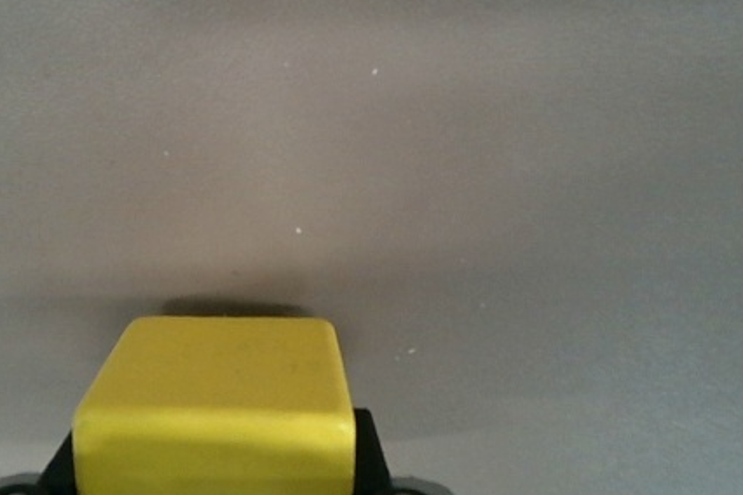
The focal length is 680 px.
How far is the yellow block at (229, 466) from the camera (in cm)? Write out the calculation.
Real span: about 5.0 cm
Edge pixels: (75, 466), (353, 466)
Span in the image = 353 - 75 = 278 px
Distance = focal length * real span / span in the image = 680 * 5.0 / 278 = 12.2 cm
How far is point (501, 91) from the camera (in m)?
0.14
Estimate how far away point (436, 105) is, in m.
0.14
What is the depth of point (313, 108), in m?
0.15
